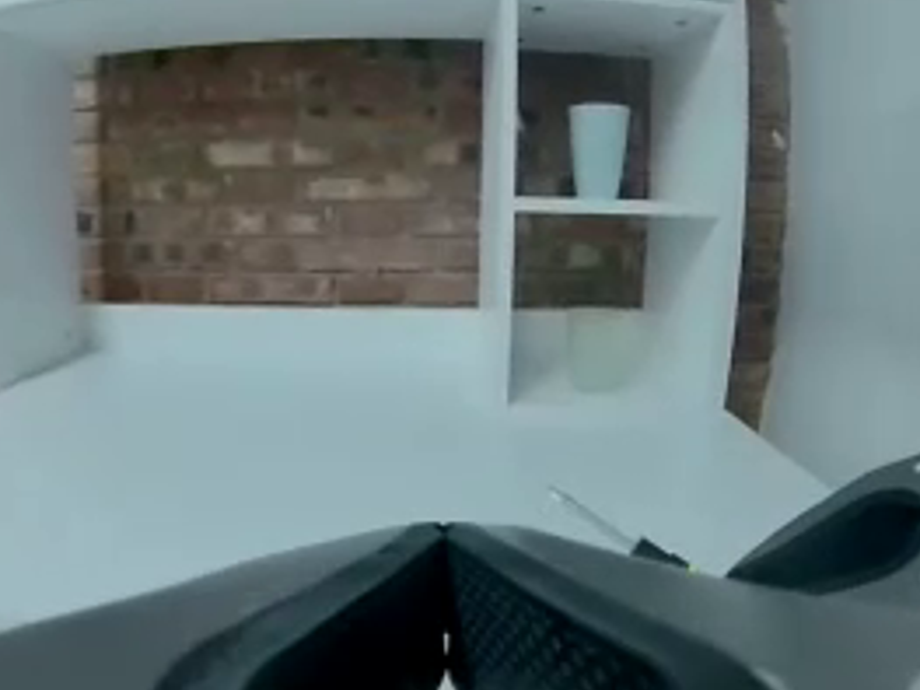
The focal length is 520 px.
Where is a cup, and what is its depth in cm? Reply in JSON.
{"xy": [599, 145], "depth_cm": 66.9}
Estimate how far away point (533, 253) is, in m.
0.923
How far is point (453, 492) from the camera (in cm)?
46.2
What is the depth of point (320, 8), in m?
0.646
